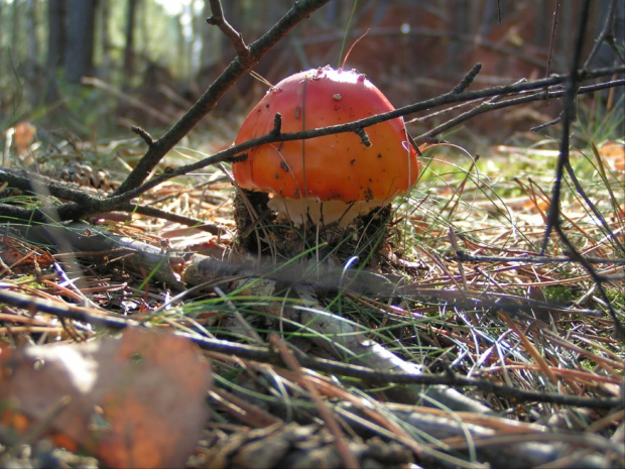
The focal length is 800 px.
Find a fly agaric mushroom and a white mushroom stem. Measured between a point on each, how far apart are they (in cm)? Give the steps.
Fly agaric mushroom: pixel (327, 157), depth ≈ 26.3 cm
White mushroom stem: pixel (322, 210), depth ≈ 28.7 cm
Gap across the image ≈ 1.7 cm
Depth gap = 28.7 − 26.3 = 2.4 cm
Straight-line distance = √(gap across the image² + depth gap²) = √(1.7² + 2.4²) = 2.9 cm
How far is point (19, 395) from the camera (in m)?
0.18
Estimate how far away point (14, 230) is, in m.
0.29
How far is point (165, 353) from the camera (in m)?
0.19
